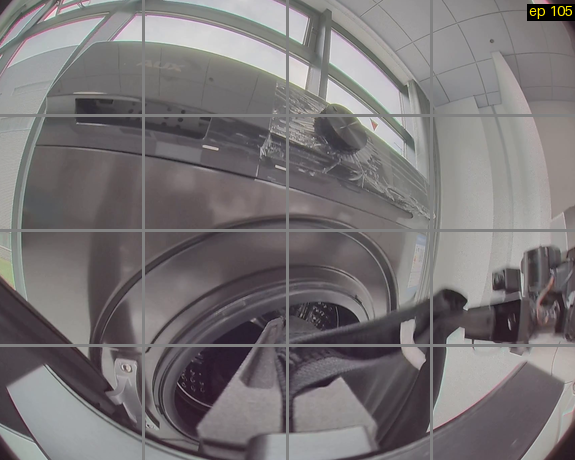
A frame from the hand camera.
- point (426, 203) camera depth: 28 cm
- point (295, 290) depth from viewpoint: 17 cm
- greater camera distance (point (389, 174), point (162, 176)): Point (389, 174)
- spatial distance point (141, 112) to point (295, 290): 20 cm
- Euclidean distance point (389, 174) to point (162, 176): 26 cm
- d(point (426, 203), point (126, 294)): 44 cm
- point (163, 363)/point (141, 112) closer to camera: Point (141, 112)
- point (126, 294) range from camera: 10 cm
